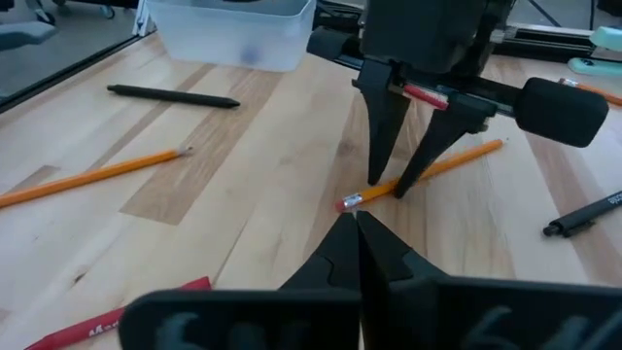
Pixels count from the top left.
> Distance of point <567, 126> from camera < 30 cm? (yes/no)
Yes.
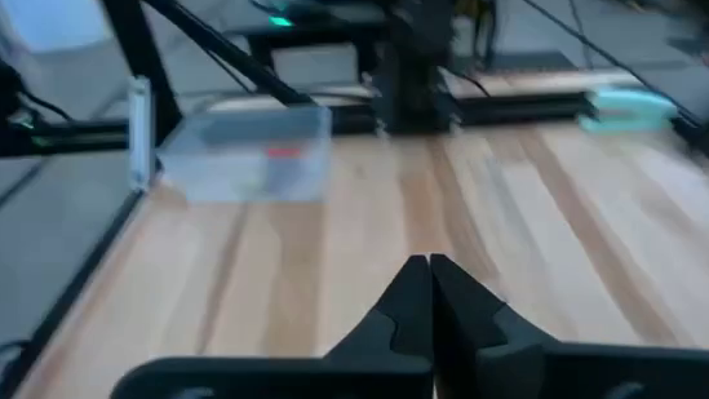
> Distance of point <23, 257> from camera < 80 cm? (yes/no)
Yes.
